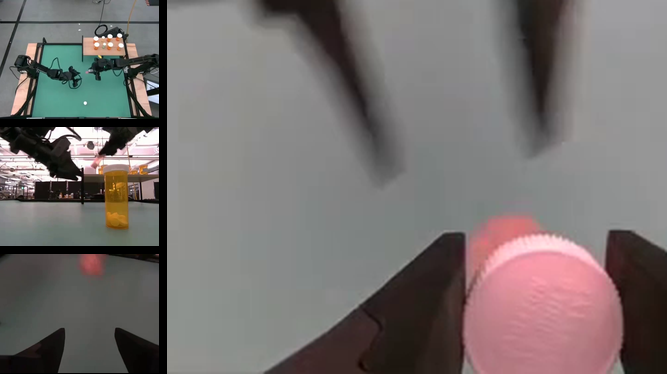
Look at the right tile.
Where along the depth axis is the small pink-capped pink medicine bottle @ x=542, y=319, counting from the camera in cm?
9.2 centimeters
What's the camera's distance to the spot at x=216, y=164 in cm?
31.7 centimeters
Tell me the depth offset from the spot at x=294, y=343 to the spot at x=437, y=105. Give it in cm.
5.3 centimeters
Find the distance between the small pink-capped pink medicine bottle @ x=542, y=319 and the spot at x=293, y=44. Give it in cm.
29.3 centimeters
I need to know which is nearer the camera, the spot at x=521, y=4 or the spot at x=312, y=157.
the spot at x=521, y=4
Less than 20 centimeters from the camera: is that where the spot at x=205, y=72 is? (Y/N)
N
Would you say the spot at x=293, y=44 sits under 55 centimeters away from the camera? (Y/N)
Y
